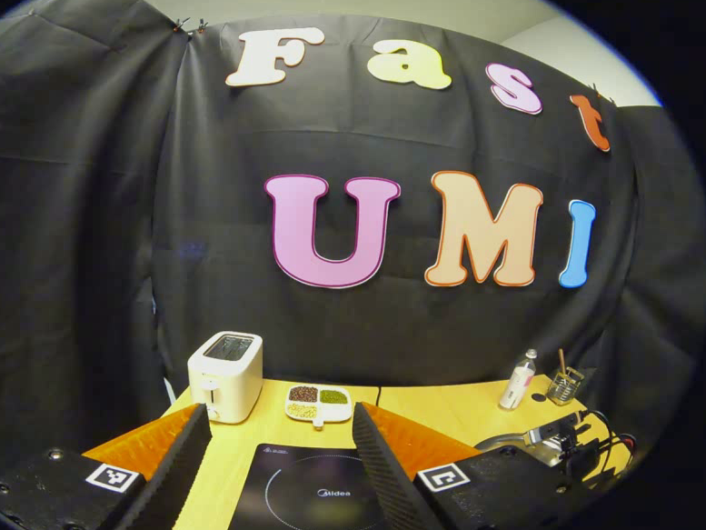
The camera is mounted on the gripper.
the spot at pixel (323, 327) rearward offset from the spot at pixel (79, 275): 309mm
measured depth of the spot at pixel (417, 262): 693mm
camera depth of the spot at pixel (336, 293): 698mm
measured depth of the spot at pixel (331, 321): 709mm
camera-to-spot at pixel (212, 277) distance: 683mm
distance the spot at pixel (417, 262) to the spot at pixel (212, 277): 520mm
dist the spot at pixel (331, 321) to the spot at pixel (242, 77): 814mm
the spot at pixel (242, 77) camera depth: 628mm
